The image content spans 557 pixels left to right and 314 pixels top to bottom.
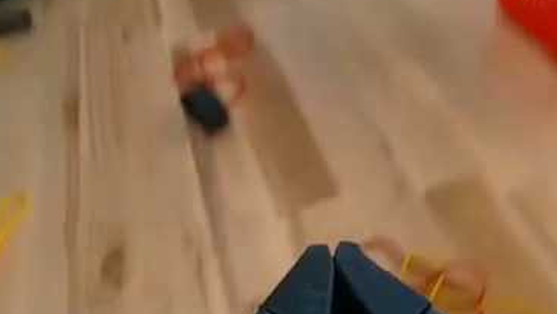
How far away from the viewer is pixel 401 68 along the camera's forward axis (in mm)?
386

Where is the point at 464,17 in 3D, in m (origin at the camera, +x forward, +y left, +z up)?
(0.412, -0.154, 0.115)

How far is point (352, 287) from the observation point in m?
0.080

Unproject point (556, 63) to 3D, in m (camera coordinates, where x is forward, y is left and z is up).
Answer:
(0.354, -0.200, 0.067)

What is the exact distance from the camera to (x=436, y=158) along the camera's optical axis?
12.61 inches

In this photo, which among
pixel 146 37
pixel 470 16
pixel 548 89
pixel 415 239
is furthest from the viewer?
pixel 146 37

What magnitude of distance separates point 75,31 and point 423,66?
1.198 feet

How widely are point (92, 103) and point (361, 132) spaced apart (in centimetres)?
24.2

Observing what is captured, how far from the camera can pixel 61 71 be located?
1.595 ft

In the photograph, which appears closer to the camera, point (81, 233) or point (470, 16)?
point (81, 233)

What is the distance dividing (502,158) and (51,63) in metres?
0.425

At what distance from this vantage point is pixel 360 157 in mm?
334

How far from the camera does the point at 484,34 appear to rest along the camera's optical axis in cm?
39.1

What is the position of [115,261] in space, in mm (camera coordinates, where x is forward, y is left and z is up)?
(318, 105, -67)

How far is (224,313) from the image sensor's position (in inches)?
10.93

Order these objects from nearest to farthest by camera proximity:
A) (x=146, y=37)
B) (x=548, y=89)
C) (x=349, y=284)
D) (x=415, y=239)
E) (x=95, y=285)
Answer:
(x=349, y=284), (x=415, y=239), (x=95, y=285), (x=548, y=89), (x=146, y=37)

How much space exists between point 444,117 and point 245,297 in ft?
0.598

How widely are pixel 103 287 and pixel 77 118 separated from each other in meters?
0.179

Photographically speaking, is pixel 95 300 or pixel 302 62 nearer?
pixel 95 300

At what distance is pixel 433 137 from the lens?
33.3cm

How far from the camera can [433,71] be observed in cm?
37.6

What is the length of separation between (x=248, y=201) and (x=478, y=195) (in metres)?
0.144

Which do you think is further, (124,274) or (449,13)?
(449,13)
